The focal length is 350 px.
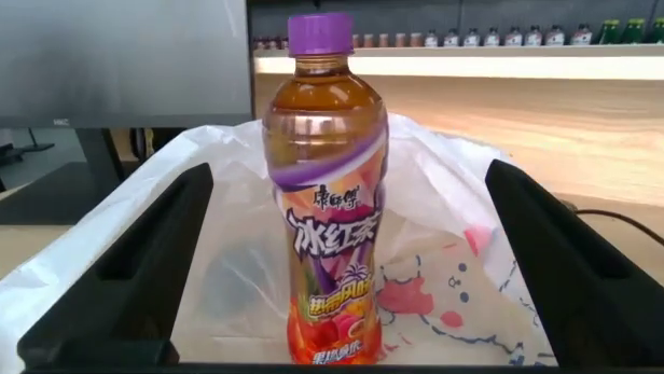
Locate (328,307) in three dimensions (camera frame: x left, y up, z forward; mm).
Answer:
(2, -69, 202)

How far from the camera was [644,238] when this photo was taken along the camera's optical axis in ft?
1.185

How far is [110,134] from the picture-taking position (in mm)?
497

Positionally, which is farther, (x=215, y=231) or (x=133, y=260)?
(x=215, y=231)

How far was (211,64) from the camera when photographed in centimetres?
41.2

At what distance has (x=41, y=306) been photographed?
0.138 metres

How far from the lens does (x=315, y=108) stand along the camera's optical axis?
0.522 ft

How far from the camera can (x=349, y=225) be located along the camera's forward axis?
173mm

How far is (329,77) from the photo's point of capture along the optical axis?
16.2cm

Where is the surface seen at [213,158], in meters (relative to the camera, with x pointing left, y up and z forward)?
(0.070, 0.017, 0.208)

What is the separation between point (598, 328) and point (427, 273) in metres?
0.232

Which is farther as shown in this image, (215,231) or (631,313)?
(215,231)

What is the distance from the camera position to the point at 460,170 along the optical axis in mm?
262

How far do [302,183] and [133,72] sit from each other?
379 mm

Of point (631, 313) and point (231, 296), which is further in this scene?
point (231, 296)

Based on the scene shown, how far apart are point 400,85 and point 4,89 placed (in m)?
0.525

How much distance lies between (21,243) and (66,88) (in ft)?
0.654

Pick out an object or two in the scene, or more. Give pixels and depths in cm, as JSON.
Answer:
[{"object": "bag", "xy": [456, 178], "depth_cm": 26.4}, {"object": "bottle", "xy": [327, 198], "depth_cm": 16.4}]
